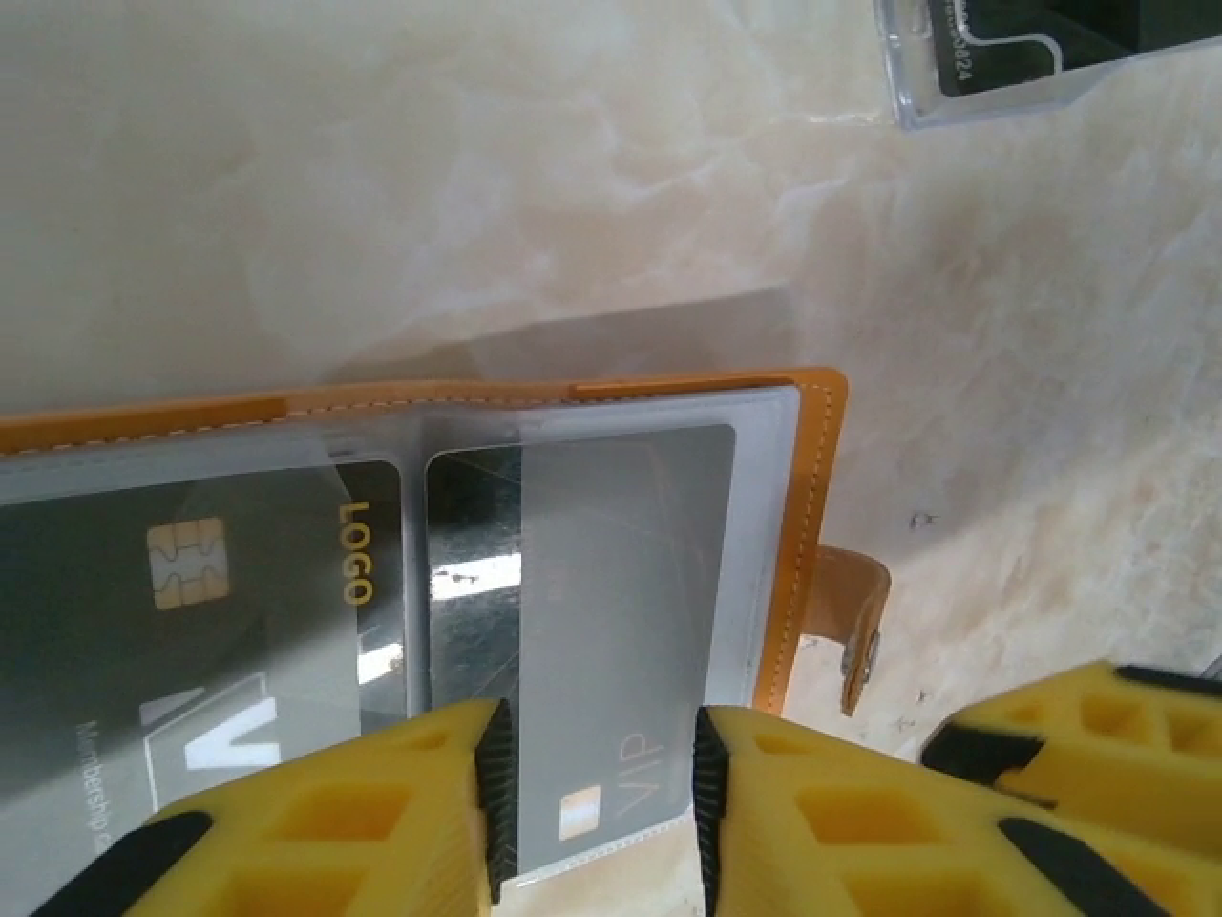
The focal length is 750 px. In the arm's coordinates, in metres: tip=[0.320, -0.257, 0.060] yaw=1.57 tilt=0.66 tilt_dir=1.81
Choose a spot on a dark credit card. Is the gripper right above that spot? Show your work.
Dark credit card: pixel (575, 553)
Spot straight below the gripper: (481, 633)
Gap right in the image ≈ 0.016 m
Gap up in the image ≈ 0.011 m
Image right, in the arm's axes = (cos(yaw), sin(yaw)) = (cos(1.57), sin(1.57)) = (0.001, 1.000)
Image up, in the arm's axes = (-sin(yaw), cos(yaw)) = (-1.000, 0.001)
Move = gap right × image right + gap up × image up = 0.016 × (0.001, 1.000) + 0.011 × (-1.000, 0.001) = (-0.011, 0.016) m
Goal = tip + move = (0.320, -0.257) + (-0.011, 0.016) = (0.309, -0.241) m
Length of the move = √((-0.011)² + 0.016²) = 0.019 m
Lined up (within 0.02 m)? 0.019 < 0.02, so yes
